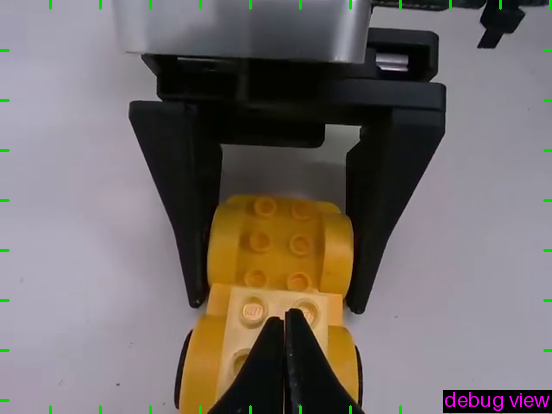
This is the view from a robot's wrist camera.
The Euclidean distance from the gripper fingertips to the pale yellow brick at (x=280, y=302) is 12 millimetres.
